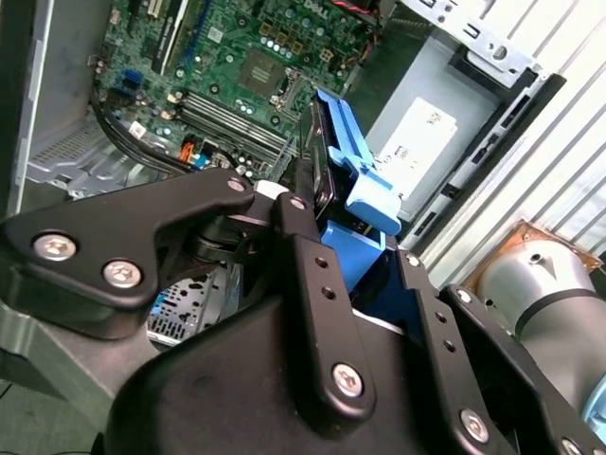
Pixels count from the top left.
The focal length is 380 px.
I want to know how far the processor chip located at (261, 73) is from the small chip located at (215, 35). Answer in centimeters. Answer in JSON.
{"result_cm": 5.9}
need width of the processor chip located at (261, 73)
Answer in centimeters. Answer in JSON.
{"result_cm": 4.1}
